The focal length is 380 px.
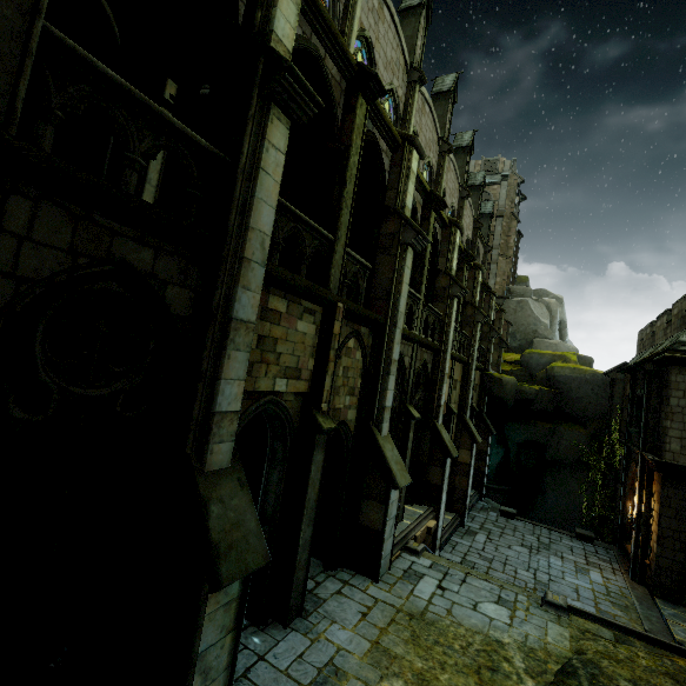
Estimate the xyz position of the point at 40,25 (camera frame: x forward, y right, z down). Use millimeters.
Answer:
(3416, -2799, -2944)

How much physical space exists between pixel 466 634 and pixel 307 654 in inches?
140

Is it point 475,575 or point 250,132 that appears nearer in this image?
point 250,132

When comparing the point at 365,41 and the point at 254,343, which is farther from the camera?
the point at 365,41

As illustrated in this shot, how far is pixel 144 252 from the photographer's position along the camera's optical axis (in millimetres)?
4556

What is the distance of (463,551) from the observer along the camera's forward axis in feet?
56.2

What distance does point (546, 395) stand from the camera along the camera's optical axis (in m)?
28.5

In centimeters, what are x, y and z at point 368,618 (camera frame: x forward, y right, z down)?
(824, 55, 589)

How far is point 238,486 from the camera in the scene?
5.49 meters

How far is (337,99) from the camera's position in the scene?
838 centimetres

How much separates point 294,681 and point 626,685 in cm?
620

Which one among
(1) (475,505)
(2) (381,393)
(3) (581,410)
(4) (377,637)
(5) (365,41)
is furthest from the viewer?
(3) (581,410)

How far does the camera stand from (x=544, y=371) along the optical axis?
1207 inches

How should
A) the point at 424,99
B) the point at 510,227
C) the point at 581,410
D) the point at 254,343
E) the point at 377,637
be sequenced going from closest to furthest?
1. the point at 254,343
2. the point at 377,637
3. the point at 424,99
4. the point at 581,410
5. the point at 510,227

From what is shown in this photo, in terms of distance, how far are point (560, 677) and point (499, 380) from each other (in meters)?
19.7

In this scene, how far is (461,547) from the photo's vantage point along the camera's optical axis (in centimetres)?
1748

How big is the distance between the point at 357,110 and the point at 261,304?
5.28 meters

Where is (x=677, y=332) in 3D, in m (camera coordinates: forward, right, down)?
(19.29, 17.16, -0.59)

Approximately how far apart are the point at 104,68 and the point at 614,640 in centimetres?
1397

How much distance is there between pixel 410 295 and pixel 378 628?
348 inches

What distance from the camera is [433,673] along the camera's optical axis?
6979mm

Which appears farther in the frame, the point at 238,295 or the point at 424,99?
the point at 424,99

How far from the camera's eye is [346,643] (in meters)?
7.41
